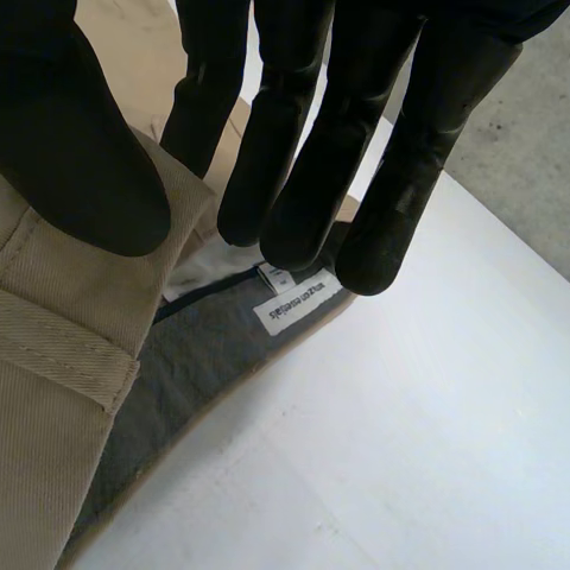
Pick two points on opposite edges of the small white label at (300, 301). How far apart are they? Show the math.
Physical size ~ 1.7 cm
Endpoints: (291, 288), (308, 314)
Apparent size = sqrt((308 - 291)**2 + (314 - 288)**2) = 31 px
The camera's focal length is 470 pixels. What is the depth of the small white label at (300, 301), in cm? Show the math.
Distance = focal length * physical size / apparent size = 470 * 1.7 / 31 = 25.8 cm
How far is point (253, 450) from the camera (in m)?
0.188
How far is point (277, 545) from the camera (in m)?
0.167
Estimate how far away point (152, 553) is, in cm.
14.6
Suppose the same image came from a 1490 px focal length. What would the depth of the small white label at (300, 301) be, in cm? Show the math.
Distance = focal length * physical size / apparent size = 1490 * 1.7 / 31 = 81.7 cm
